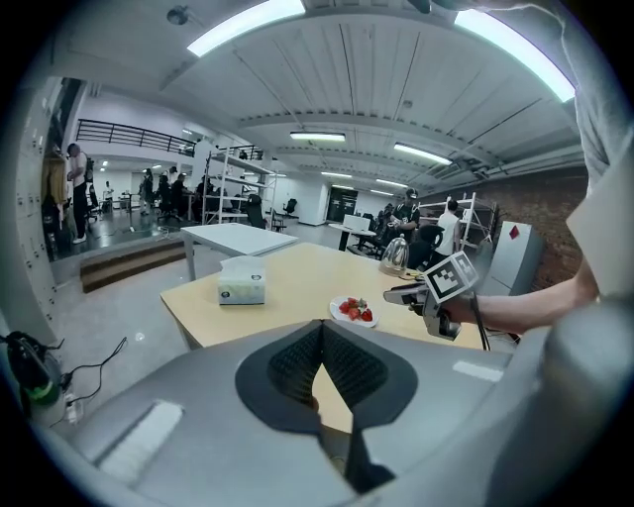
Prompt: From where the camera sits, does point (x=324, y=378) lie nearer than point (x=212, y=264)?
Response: yes

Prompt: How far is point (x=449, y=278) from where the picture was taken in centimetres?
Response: 20.6 centimeters

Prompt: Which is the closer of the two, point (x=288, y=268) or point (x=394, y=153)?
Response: point (x=288, y=268)

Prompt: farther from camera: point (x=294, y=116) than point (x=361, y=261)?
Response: yes

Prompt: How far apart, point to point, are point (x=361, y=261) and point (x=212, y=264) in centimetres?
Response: 227.4 centimeters

